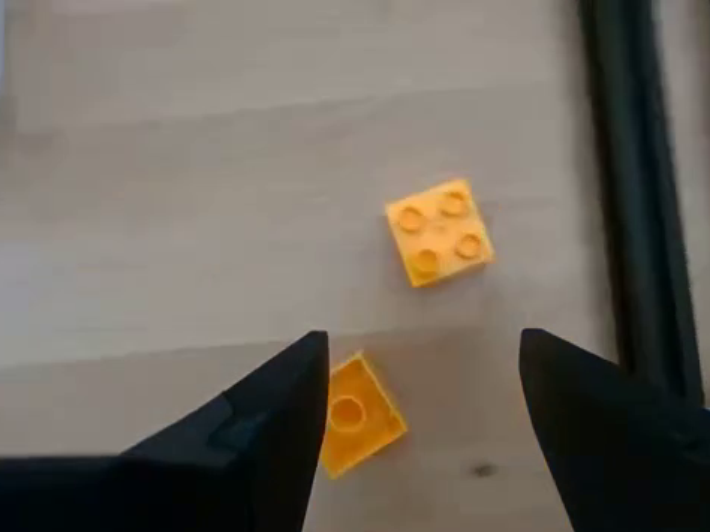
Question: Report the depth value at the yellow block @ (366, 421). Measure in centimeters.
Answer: 17.4

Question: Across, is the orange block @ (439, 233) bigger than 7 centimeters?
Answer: no

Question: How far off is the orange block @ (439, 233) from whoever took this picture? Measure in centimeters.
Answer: 17.9

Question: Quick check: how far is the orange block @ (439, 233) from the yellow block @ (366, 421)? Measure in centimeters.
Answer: 7.3

